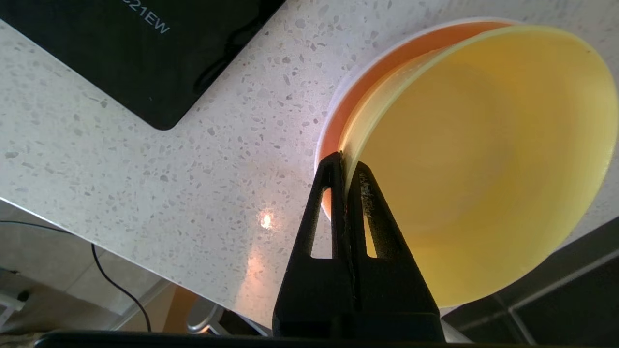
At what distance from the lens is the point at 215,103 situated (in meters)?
0.172

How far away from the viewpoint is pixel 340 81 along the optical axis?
17.8cm

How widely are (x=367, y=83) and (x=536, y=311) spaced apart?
2.437ft

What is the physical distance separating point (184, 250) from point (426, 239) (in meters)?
0.163

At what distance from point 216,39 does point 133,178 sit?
3.84 inches

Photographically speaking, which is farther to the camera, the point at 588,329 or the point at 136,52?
the point at 588,329

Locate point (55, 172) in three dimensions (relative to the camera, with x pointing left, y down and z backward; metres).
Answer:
(0.148, -0.004, -0.180)

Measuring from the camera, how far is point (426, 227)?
0.191 meters

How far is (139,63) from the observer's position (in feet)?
0.497

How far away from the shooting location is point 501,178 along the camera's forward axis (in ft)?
0.577

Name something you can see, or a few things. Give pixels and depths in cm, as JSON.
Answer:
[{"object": "pale pink bowl", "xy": [367, 68], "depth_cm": 16.4}, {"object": "yellow bowl", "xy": [483, 169], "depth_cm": 17.8}]

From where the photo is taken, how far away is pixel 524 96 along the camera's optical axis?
0.152 metres

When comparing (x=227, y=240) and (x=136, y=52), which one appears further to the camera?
(x=227, y=240)

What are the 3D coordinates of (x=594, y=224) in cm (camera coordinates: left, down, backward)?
(-24.9, 4.0, -27.7)

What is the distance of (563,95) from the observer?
0.458 feet

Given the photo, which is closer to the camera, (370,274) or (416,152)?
(370,274)

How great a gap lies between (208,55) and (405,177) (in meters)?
0.124

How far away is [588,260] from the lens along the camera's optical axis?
0.646 meters
